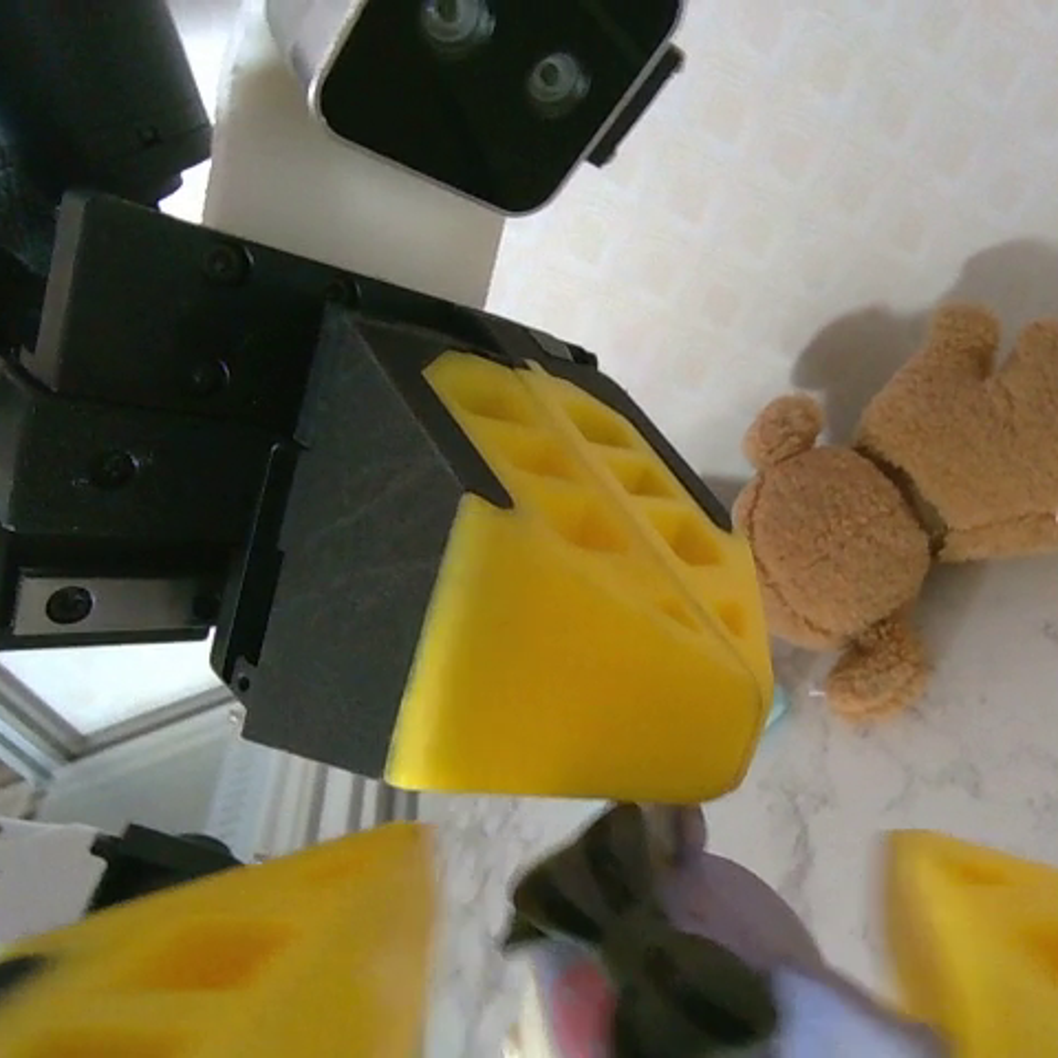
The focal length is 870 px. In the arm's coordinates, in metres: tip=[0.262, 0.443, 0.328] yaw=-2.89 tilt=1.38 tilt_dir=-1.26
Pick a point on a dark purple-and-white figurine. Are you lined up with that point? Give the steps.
Dark purple-and-white figurine: at (646, 970)
Spot straight below the gripper: (655, 871)
Error right in the image ≈ 0.001 m
Error up in the image ≈ -0.013 m
Image right, in the arm's axes = (cos(yaw), sin(yaw)) = (cos(-2.89), sin(-2.89)) = (-0.969, -0.249)
Image up, in the arm's axes = (-sin(yaw), cos(yaw)) = (0.249, -0.969)
Move = error right × image right + error up × image up = 0.001 × (-0.969, -0.249) + (-0.013) × (0.249, -0.969) = (-0.004, 0.012) m
Target = tip + move = (0.262, 0.443) + (-0.004, 0.012) = (0.258, 0.455) m
Distance to move = √((-0.004)² + 0.012²) = 0.013 m
Lined up (within 0.02 m)? 0.013 < 0.02, so yes
